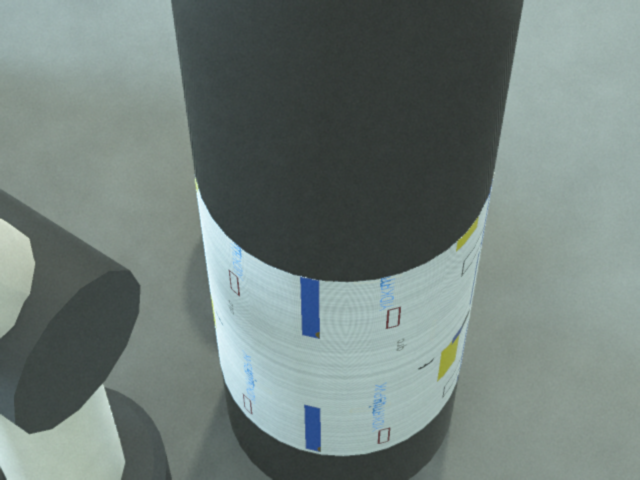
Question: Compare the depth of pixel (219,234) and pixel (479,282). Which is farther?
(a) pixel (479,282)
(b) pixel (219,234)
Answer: a

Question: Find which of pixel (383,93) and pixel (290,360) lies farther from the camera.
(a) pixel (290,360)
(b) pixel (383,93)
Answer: a

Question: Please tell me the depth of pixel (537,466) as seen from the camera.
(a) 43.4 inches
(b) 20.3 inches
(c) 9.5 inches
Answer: b

